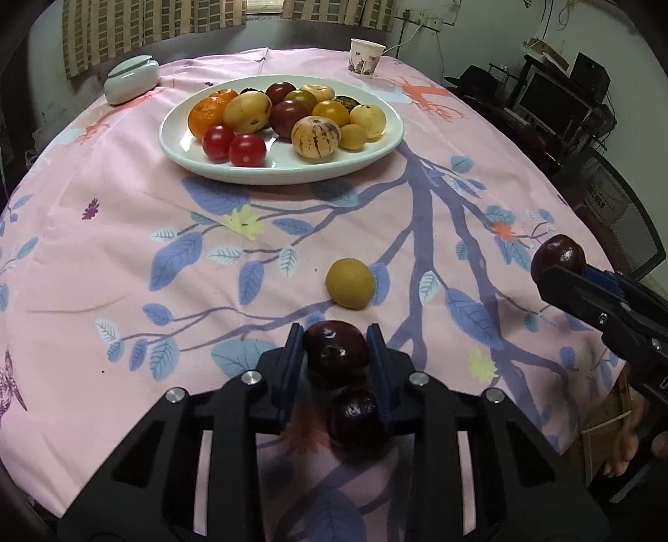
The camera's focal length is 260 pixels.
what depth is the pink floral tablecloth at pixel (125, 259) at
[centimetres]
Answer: Roughly 13.7 centimetres from the viewpoint.
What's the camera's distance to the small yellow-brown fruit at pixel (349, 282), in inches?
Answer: Roughly 5.1 inches.
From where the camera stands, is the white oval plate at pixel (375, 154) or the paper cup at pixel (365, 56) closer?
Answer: The white oval plate sits closer.
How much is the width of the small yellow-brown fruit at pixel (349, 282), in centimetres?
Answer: Looks like 2.8 centimetres.
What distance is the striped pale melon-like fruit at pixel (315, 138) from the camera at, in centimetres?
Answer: 18.8 centimetres, roughly.
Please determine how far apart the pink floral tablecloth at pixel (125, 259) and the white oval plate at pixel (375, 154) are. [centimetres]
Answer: Just about 20.3 centimetres.
